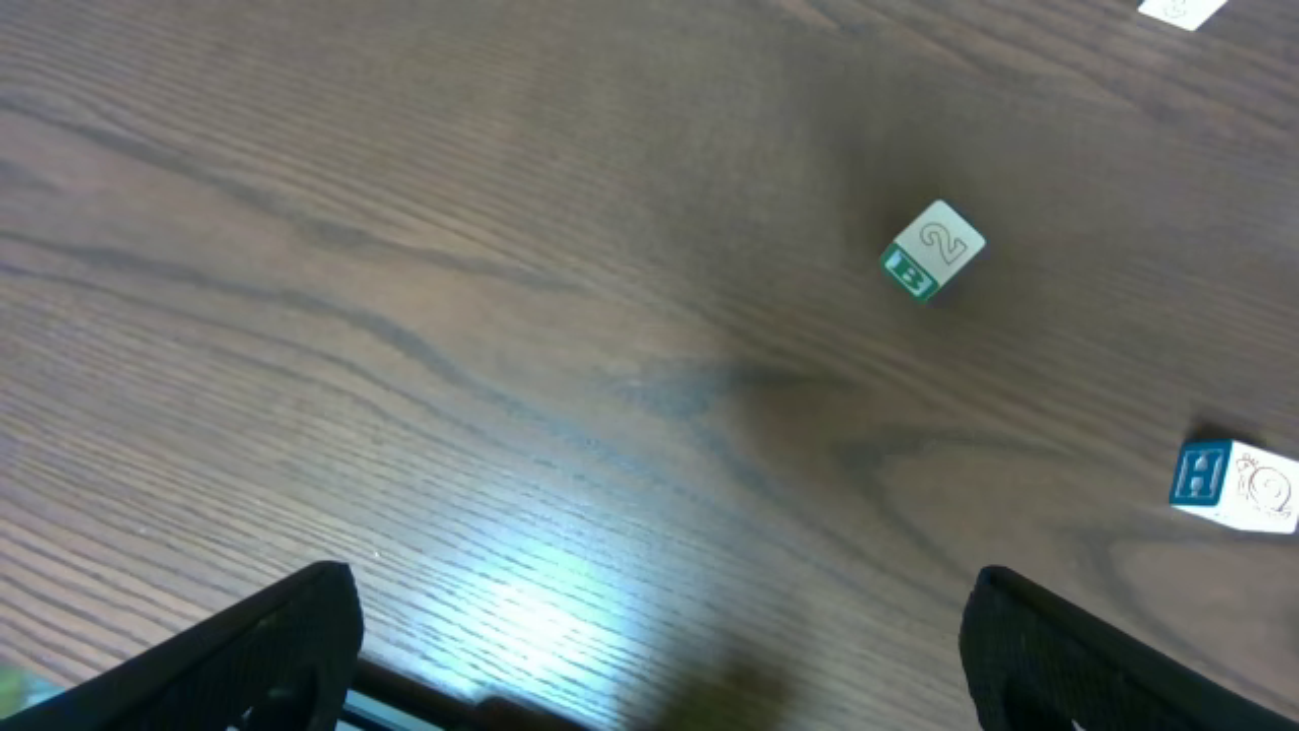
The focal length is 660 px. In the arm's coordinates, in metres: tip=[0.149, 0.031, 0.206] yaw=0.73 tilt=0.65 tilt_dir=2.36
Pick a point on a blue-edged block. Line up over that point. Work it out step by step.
Blue-edged block: at (1235, 484)
Where the gripper would land: (669, 527)
Gap right in the picture ≈ 0.234 m
Gap up in the picture ≈ 0.020 m
Picture right, in the arm's axes = (cos(yaw), sin(yaw)) = (cos(0.73), sin(0.73)) = (0.745, 0.667)
Picture up, in the arm's axes = (-sin(yaw), cos(yaw)) = (-0.667, 0.745)
Move = gap right * picture right + gap up * picture up = 0.234 * (0.745, 0.667) + 0.020 * (-0.667, 0.745) = (0.161, 0.171) m
New position = tip + move = (0.149, 0.031) + (0.161, 0.171) = (0.310, 0.202) m
Length of the move = sqrt(0.161^2 + 0.171^2) = 0.235 m
Lined up before moving (within 0.02 m)? 0.235 >= 0.02, so no
